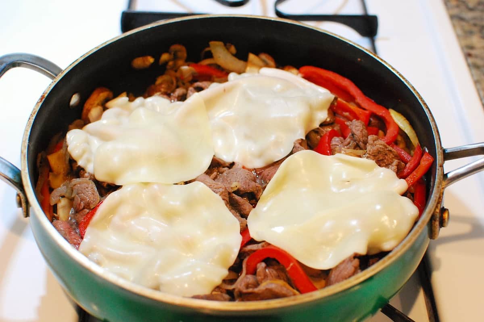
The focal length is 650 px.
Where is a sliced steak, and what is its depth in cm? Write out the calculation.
Position in the image: (261, 289)
Endpoints: (234, 289), (298, 292)
Size in the image = sqrt((298 - 234)^2 + (292 - 289)^2) = 64 px
Physical size: about 3.9 cm
Depth = focal length * physical size / size in the image = 650 * 3.9 / 64 = 39.6 cm
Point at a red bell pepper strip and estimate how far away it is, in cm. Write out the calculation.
Position in the image: (353, 95)
Endpoints: (304, 65), (397, 130)
Size in the image = sqrt((397 - 304)^2 + (130 - 65)^2) = 113 px
Physical size: about 9.2 cm
Depth = focal length * physical size / size in the image = 650 * 9.2 / 113 = 52.9 cm
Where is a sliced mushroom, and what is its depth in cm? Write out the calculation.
Position in the image: (95, 101)
Endpoints: (80, 118), (107, 88)
Size in the image = sqrt((107 - 80)^2 + (118 - 88)^2) = 40 px
Physical size: about 3.1 cm
Depth = focal length * physical size / size in the image = 650 * 3.1 / 40 = 50.4 cm
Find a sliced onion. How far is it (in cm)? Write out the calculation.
Position in the image: (404, 126)
Endpoints: (390, 108), (418, 143)
Size in the image = sqrt((418 - 390)^2 + (143 - 108)^2) = 45 px
Physical size: about 3.4 cm
Depth = focal length * physical size / size in the image = 650 * 3.4 / 45 = 49.1 cm
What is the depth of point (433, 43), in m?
0.62
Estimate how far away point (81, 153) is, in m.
0.47
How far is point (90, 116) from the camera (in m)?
0.51
